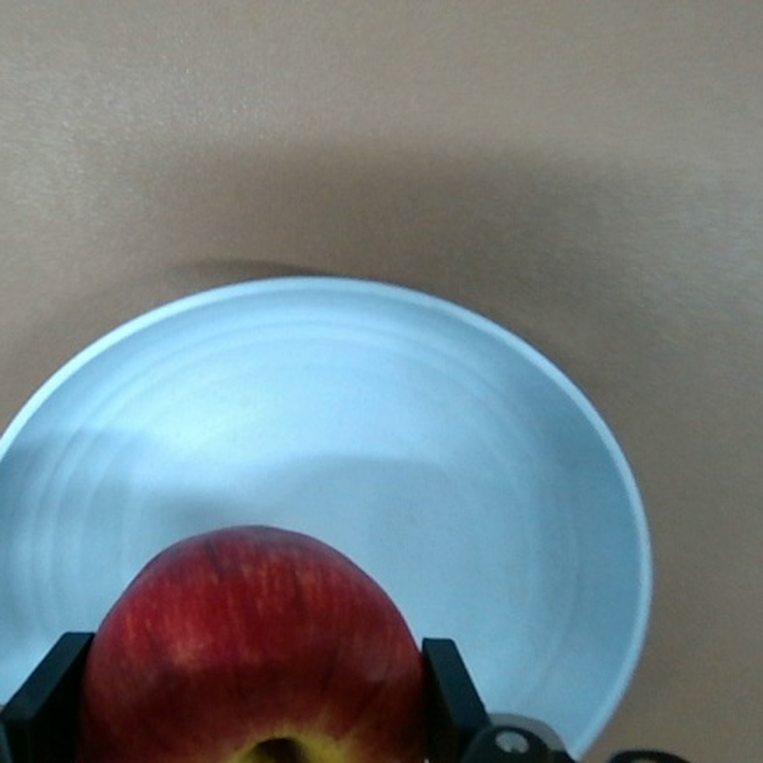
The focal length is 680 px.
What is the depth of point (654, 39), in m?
0.18
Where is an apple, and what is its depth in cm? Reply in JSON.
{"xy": [254, 681], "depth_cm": 12.5}
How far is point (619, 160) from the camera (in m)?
0.19
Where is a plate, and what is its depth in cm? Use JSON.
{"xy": [368, 417], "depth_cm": 20.3}
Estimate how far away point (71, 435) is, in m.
0.20
